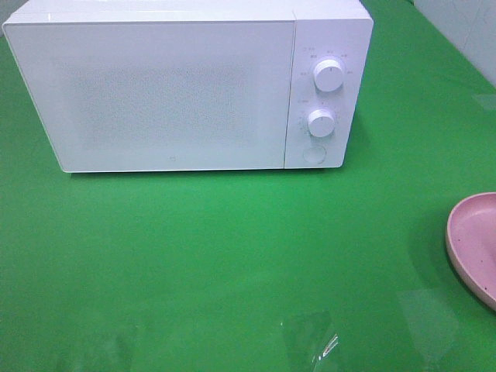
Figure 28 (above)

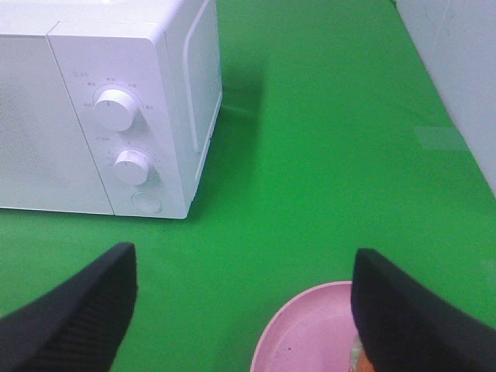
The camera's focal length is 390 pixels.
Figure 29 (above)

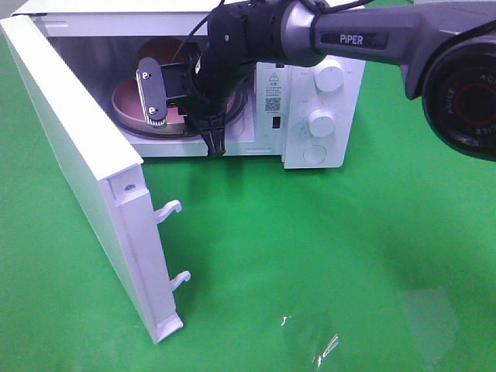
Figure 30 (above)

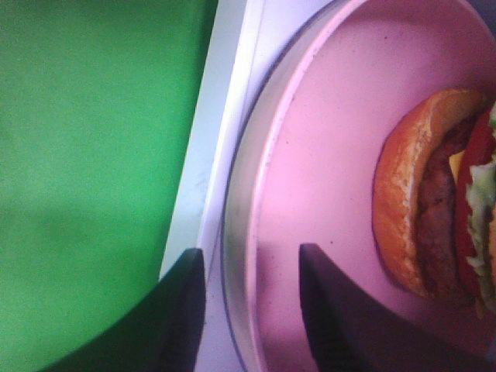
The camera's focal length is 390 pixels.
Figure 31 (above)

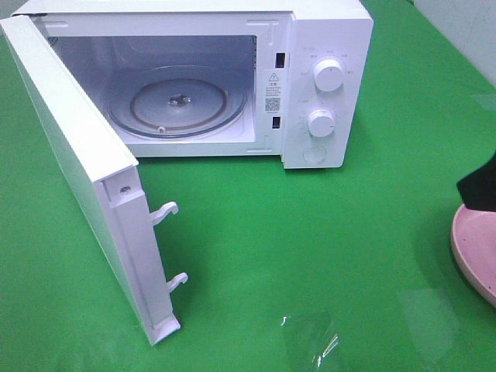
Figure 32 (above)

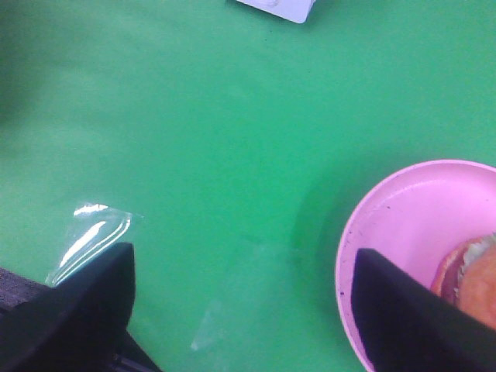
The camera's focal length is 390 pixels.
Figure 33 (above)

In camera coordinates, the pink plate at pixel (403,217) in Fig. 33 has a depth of 35.2 cm.
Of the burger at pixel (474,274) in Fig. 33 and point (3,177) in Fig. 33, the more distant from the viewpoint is point (3,177) in Fig. 33.
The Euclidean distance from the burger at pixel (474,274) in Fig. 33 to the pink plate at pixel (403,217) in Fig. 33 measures 8.7 cm.
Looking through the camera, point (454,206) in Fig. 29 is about 50.7 cm away.
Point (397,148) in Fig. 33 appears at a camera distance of 37.4 cm.
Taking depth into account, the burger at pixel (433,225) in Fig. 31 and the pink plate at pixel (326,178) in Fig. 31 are 5.5 cm apart.
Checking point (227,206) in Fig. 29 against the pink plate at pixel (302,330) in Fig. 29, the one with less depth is the pink plate at pixel (302,330) in Fig. 29.
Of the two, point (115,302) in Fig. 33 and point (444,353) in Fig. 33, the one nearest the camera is point (444,353) in Fig. 33.
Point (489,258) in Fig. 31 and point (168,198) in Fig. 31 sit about 14.5 cm from each other.
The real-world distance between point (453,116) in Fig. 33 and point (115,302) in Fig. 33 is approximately 37.9 cm.
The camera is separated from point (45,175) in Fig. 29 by 44.4 cm.
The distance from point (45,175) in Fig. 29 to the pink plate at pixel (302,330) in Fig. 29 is 32.6 cm.
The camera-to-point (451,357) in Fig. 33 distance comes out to 7.3 cm.
